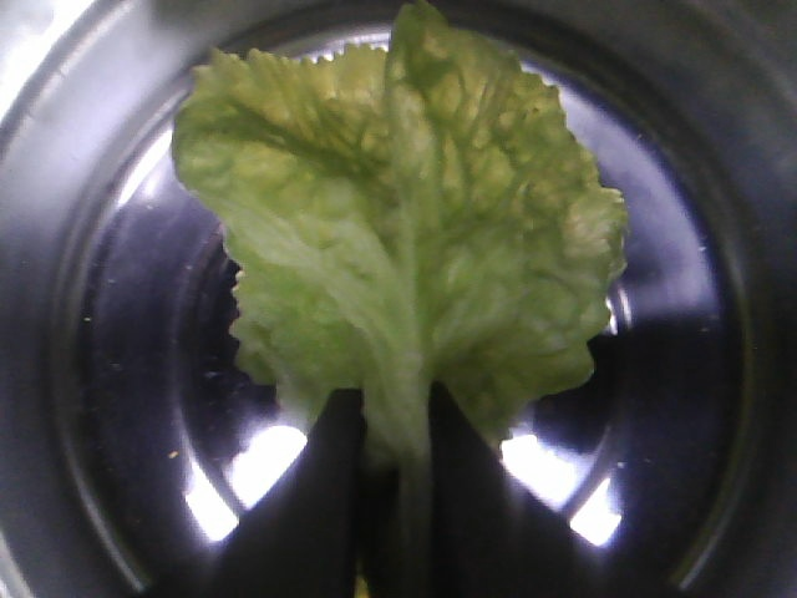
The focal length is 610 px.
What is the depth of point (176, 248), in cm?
15.5
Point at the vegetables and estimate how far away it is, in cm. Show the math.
Position in the image: (399, 237)
Edge pixels: (248, 373), (576, 139)
Apparent size = sqrt((576 - 248)**2 + (373 - 139)**2) = 403 px
Physical size ~ 7.6 cm
Distance = focal length * physical size / apparent size = 610 * 7.6 / 403 = 11.5 cm
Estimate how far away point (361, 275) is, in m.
0.105
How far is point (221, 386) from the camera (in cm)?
15.4
